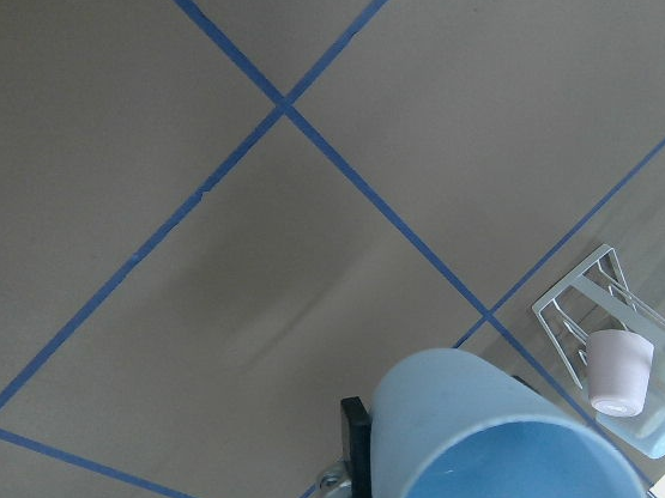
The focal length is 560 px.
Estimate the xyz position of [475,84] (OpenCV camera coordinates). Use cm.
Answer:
(14.0, -16.1, 54.2)

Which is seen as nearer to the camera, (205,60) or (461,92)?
(205,60)

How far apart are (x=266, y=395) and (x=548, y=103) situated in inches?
17.38

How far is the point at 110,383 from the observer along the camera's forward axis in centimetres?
53.8

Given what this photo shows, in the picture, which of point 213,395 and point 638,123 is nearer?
point 213,395

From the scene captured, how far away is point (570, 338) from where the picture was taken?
2.636 ft

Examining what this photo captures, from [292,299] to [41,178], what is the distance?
257 mm

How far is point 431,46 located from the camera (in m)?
0.506

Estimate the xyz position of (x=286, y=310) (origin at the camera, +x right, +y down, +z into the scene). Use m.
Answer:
(-0.047, 0.064, 0.580)

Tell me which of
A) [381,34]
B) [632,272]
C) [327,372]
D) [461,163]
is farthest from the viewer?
[632,272]

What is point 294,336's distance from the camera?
0.601 m

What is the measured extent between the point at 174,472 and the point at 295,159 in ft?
1.234

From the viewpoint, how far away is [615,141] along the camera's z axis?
0.654 m

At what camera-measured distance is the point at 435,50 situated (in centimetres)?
50.9

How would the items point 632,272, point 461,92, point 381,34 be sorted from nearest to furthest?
point 381,34
point 461,92
point 632,272

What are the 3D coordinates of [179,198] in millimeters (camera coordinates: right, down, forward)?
(-131, -44, 480)

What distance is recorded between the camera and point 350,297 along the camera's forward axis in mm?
607

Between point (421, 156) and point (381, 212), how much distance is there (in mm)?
69

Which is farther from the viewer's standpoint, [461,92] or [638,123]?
[638,123]

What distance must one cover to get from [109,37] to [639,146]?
23.71 inches

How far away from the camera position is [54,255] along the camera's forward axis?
46.1 cm

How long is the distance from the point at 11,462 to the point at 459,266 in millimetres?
503

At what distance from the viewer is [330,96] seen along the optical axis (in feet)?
1.609
